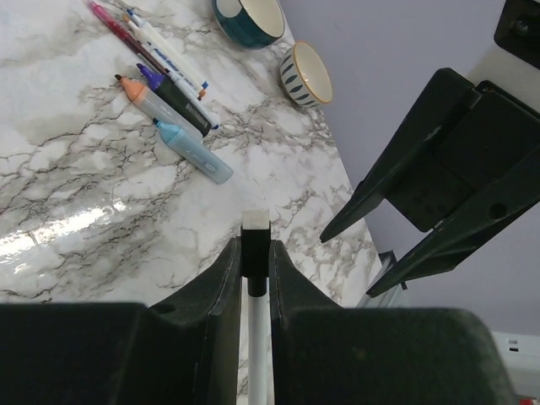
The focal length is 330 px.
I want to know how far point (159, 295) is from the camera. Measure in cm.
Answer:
29.4 centimeters
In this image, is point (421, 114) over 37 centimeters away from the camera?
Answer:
no
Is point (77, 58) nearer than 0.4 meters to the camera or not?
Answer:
yes
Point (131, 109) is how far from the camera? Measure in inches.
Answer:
12.7 inches
